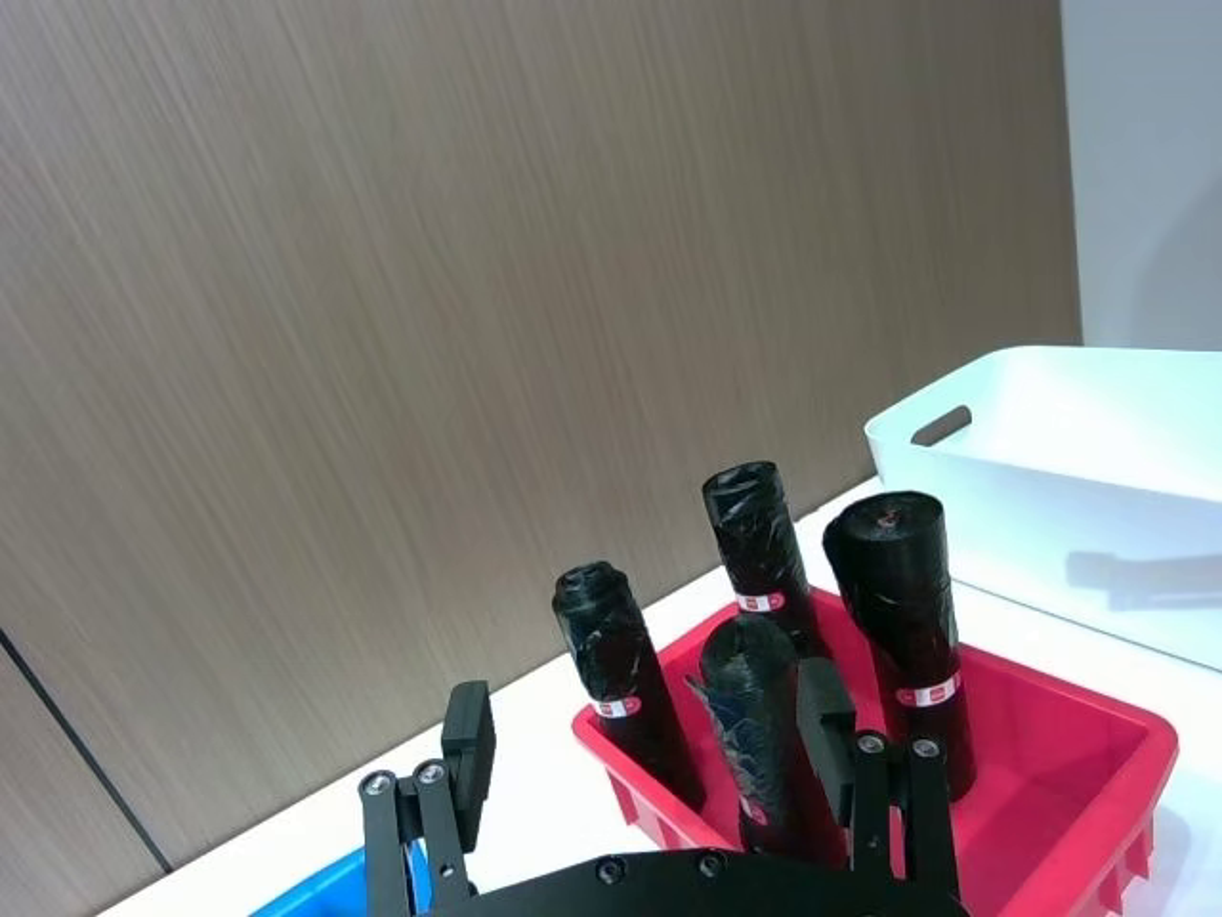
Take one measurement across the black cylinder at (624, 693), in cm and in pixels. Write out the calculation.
Real size ≈ 4.1 cm
Endpoints: (593, 706), (664, 677)
Apparent size = √((664 − 593)² + (706 − 677)²) = 77 px
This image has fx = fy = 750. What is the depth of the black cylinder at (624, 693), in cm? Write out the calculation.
Depth = focal length × real size / apparent size = 750 × 4.1 / 77 = 39.9 cm
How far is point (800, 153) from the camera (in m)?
0.64
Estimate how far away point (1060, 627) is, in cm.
48.1
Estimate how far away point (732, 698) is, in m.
0.28
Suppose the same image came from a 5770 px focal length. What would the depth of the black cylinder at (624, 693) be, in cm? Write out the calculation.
Depth = focal length × real size / apparent size = 5770 × 4.1 / 77 = 307.2 cm
